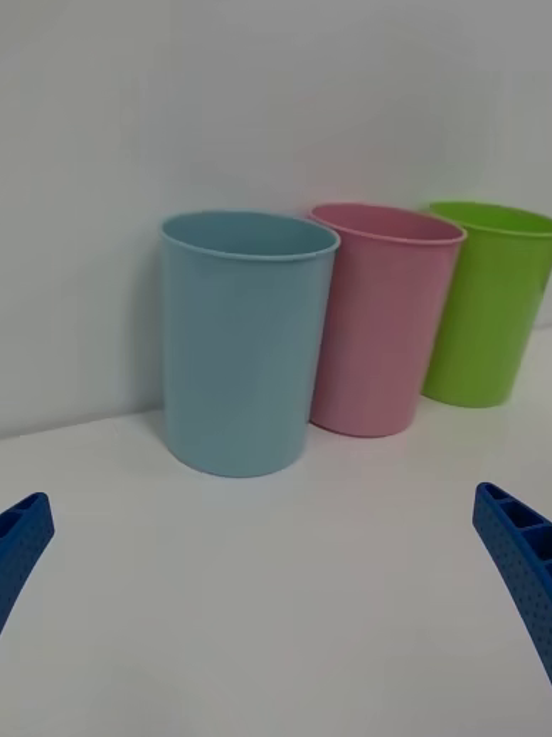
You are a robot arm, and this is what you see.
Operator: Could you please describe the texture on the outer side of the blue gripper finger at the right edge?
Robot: It is covered with a pattern of small dots or dimples.
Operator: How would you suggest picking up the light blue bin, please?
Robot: I'd suggest gently gripping its rim with one finger inside and one outside, then lifting it straight up.
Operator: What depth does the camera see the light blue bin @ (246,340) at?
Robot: Around 47.1 centimeters
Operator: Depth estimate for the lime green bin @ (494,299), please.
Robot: Around 63.0 centimeters
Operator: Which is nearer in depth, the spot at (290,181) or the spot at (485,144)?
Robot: The spot at (290,181)
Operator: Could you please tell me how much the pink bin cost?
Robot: I'm sorry, but I can't tell the pink bin's price from a photo.
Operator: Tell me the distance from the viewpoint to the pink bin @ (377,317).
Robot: Around 55.1 centimeters
